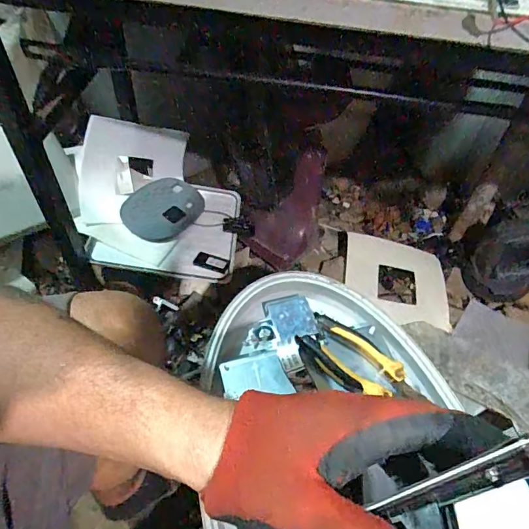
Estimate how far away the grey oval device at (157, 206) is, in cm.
99.1
